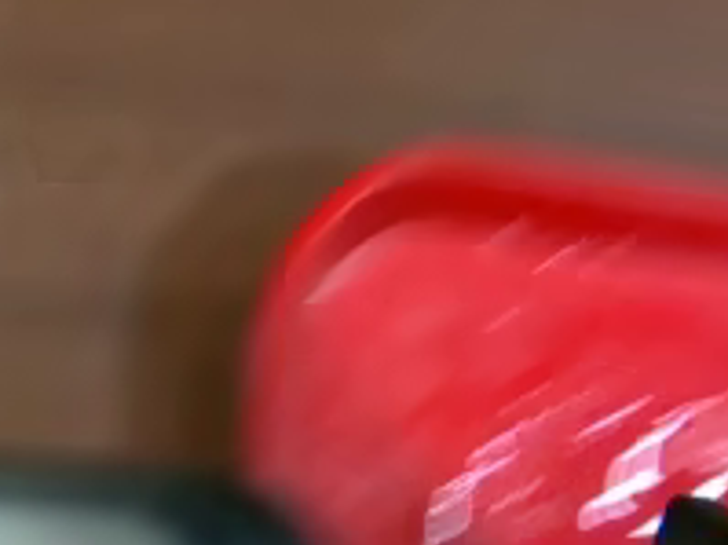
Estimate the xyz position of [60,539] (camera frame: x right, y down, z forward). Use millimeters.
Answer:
(-53, 47, 206)

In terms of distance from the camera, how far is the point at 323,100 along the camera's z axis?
256mm

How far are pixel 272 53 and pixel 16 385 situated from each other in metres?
0.089

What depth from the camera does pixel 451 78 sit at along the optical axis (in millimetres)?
275

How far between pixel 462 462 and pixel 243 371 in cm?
5.0

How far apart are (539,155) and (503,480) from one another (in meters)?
0.073

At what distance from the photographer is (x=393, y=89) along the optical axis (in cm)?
26.7

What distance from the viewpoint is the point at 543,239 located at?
0.274 m

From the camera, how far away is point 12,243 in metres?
0.215

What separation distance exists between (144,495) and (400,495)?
0.060 m

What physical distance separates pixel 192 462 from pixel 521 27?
130 mm

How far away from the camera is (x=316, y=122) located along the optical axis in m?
0.255

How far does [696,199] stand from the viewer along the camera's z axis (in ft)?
0.925

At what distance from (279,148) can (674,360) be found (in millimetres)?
103

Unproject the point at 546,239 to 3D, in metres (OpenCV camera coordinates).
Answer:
(0.037, -0.008, 0.274)

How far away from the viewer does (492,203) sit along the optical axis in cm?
26.0

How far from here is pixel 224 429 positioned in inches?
9.14

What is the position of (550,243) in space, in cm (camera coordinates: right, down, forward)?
(3.8, -0.7, 27.5)
